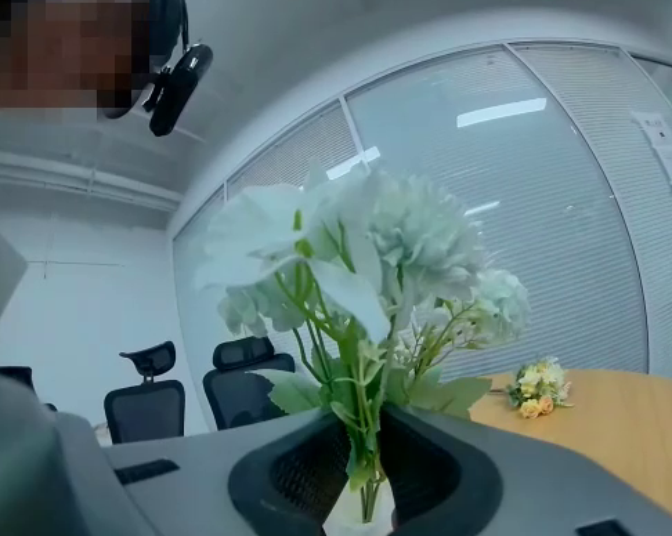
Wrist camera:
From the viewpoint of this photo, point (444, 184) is 82cm away.
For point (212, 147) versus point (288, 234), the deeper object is point (212, 147).
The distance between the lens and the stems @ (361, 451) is 8cm.
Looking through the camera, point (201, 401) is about 160cm away.
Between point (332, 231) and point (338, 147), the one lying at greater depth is point (338, 147).
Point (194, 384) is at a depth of 167cm.
